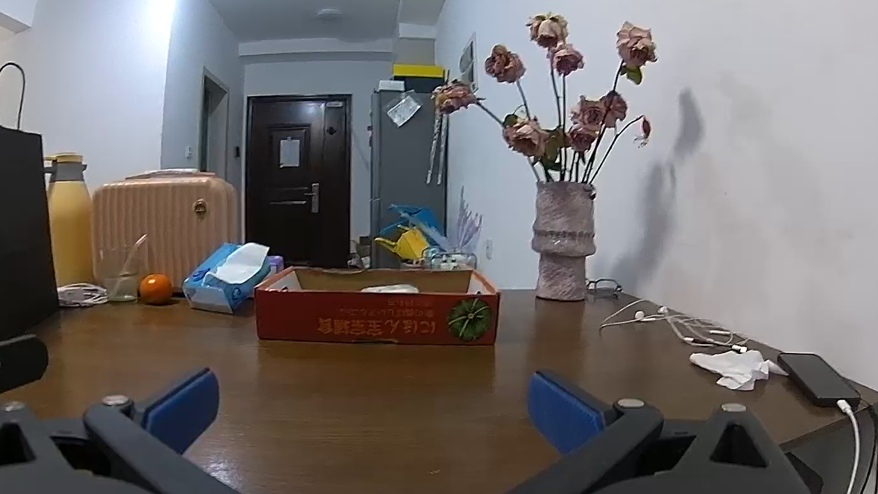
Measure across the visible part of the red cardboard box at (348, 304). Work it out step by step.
True size ≈ 32.2 cm
Endpoints: (255, 303), (498, 308)
Size in pixels = √((498 - 255)² + (308 - 303)²) = 243 px
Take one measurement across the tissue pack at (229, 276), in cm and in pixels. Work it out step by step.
True size ≈ 15.8 cm
Endpoints: (197, 308), (260, 246)
Size in pixels = √((260 - 197)² + (308 - 246)²) = 88 px
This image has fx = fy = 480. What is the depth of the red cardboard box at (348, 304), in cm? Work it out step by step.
Depth = focal length · true size / size in pixels = 480 · 32.2 / 243 = 63.6 cm
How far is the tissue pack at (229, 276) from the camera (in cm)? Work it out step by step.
Depth = focal length · true size / size in pixels = 480 · 15.8 / 88 = 86.2 cm
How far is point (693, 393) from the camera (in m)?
0.412
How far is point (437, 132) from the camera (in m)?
3.412
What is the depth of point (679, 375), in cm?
46.7
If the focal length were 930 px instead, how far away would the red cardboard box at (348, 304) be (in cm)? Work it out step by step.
Depth = focal length · true size / size in pixels = 930 · 32.2 / 243 = 123.2 cm
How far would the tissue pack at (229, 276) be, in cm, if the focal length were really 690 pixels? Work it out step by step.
Depth = focal length · true size / size in pixels = 690 · 15.8 / 88 = 123.9 cm
